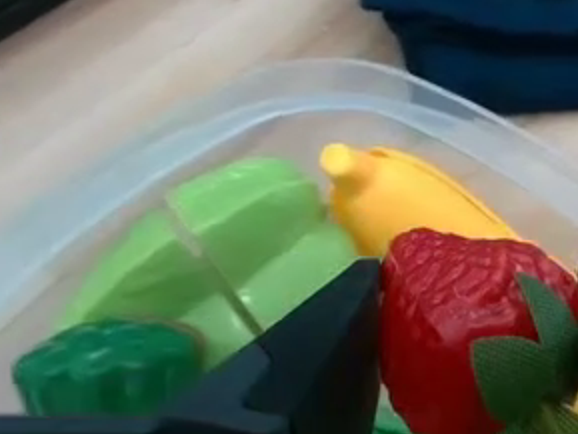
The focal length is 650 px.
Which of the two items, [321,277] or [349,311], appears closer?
[349,311]

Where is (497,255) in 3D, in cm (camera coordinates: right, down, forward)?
(3.1, 0.6, 9.5)

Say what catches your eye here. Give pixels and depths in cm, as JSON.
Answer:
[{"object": "red strawberry", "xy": [459, 339], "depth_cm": 8.7}, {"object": "yellow banana", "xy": [411, 199], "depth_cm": 15.3}]

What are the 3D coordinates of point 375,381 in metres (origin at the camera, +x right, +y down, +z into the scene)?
(0.013, 0.023, 0.093)

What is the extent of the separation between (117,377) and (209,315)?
3.0 cm

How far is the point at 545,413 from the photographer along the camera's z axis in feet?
0.284

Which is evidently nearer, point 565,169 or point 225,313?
point 225,313

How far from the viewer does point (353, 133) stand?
0.729 feet

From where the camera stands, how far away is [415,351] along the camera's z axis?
90mm

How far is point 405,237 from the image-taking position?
0.347 feet

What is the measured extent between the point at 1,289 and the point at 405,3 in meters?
0.155

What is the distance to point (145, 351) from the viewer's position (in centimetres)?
12.3

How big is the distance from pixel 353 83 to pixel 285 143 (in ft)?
0.117

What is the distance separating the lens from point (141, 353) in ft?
0.405

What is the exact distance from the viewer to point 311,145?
221 millimetres

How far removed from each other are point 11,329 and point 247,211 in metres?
0.086

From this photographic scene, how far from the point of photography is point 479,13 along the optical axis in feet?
0.740

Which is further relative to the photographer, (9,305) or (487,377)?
(9,305)
